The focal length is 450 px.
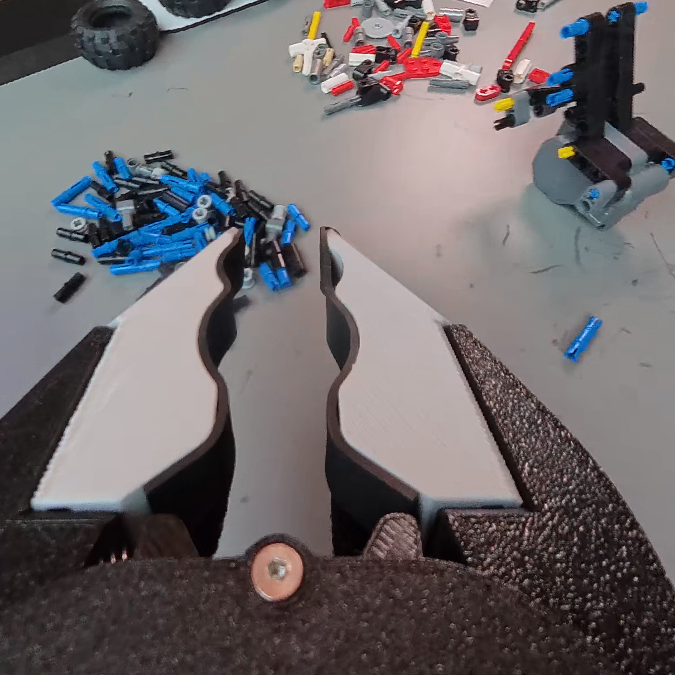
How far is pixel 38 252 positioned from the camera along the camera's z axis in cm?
20.6

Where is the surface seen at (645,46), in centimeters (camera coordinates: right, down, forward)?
(20.3, -19.6, 29.8)

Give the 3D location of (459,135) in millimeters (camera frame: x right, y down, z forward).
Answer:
(70, -119, 255)

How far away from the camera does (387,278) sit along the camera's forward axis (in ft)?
0.365

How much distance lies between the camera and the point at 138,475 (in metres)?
0.066

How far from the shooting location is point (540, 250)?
22.3 centimetres

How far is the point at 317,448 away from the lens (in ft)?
0.585

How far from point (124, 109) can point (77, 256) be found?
0.116 meters

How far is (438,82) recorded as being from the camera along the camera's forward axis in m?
0.269

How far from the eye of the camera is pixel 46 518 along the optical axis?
61mm

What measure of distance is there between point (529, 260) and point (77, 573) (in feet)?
0.708

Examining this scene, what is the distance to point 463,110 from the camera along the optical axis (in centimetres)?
26.4

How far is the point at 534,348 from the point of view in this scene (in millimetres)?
201

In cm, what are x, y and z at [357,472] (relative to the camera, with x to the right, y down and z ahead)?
(0.3, 2.0, 7.5)

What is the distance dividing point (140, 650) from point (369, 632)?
24 mm
